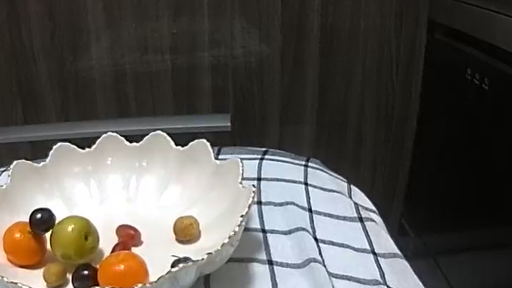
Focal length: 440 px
The span of the green fruit @ (75, 235) from edge to edge is 1.8 inches.
The scene depth at the green fruit @ (75, 235) is 15.7 inches.
The distance from the camera to the bowl @ (155, 180) comes out to 20.6 inches.
The real-world distance between the bowl @ (155, 180) and the green fruit @ (75, 235) is approximately 5.8 inches.
